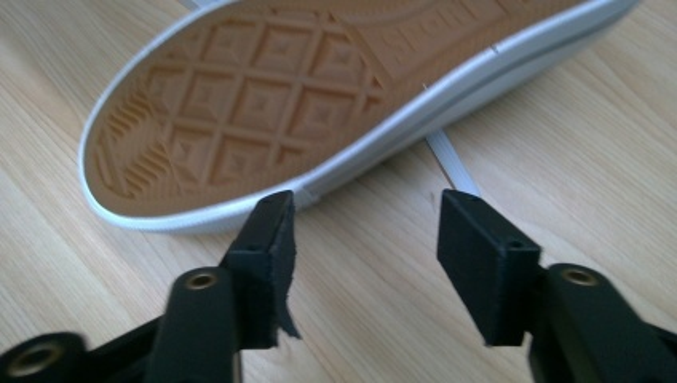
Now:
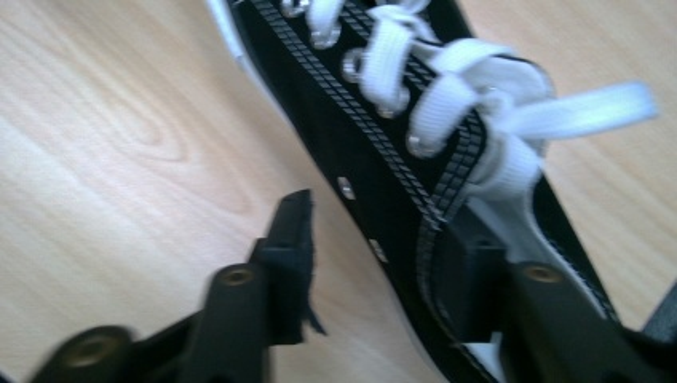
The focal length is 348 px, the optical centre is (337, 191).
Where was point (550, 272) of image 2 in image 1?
on the gripper
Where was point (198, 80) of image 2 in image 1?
hidden
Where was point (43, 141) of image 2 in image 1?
[109, 281]
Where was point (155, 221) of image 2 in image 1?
hidden
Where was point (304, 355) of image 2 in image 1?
out of view
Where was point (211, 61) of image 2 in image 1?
hidden
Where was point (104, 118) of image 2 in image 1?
[165, 262]
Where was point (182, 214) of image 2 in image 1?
hidden
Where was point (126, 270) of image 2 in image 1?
out of view
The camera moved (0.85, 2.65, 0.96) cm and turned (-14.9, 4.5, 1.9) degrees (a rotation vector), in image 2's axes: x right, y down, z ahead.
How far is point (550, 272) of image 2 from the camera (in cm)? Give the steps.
Same point in image 1: it moves with the camera, so can't triangulate
Depth by eye ~ 6.9 cm
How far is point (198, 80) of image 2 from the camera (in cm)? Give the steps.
Same point in image 1: hidden, so can't triangulate
Depth by eye ~ 15.7 cm
